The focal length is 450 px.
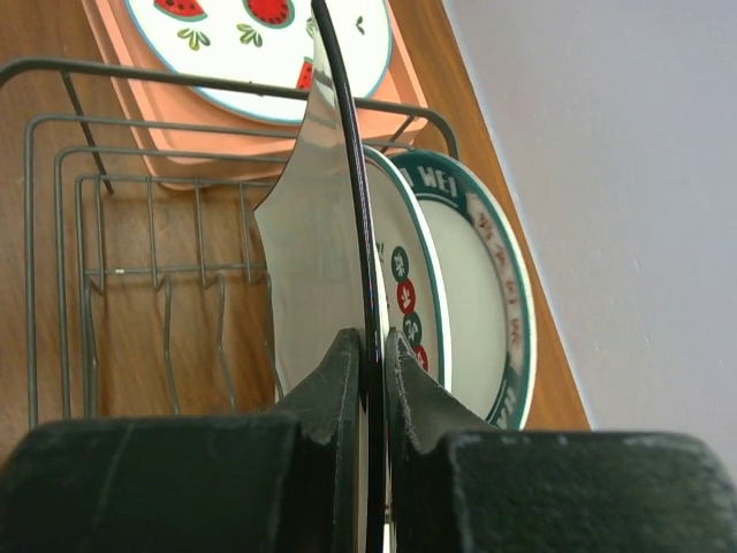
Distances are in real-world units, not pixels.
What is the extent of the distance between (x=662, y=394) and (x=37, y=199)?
51.1cm

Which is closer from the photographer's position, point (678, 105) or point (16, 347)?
point (16, 347)

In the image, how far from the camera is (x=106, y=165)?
0.31 meters

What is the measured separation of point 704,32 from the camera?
0.30 m

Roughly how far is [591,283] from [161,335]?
375mm

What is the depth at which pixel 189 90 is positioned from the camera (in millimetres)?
321

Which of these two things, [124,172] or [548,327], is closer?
[124,172]

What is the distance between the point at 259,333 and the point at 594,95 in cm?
33.7

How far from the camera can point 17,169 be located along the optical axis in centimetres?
28.8

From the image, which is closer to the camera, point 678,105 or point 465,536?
point 465,536

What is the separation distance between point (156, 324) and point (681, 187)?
0.40 m

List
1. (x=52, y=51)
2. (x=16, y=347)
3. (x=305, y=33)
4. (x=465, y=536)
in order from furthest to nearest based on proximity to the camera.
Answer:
(x=305, y=33), (x=52, y=51), (x=16, y=347), (x=465, y=536)

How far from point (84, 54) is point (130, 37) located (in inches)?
1.57

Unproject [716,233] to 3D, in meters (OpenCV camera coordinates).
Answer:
(0.251, -0.037, 0.331)

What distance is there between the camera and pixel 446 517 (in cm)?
3.5

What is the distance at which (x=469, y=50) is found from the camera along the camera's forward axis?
47.2 centimetres

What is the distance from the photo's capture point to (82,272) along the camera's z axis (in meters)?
0.29

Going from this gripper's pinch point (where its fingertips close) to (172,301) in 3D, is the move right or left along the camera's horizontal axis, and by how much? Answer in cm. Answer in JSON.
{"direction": "left", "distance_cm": 14.3}

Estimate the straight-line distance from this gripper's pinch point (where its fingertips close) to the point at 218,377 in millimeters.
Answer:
212

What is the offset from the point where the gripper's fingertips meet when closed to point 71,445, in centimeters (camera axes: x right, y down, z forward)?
(-2.1, -0.6, -11.6)

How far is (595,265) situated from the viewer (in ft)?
1.39

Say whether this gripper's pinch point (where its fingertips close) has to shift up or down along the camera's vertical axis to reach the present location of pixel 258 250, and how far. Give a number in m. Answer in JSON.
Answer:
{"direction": "up", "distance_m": 0.043}

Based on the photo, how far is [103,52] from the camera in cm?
32.0

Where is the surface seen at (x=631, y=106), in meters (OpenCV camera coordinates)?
(0.201, -0.140, 0.355)

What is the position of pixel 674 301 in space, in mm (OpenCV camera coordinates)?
(245, 14, 370)

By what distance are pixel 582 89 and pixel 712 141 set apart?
113 millimetres

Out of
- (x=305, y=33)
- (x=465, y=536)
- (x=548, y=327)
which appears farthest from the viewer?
(x=548, y=327)
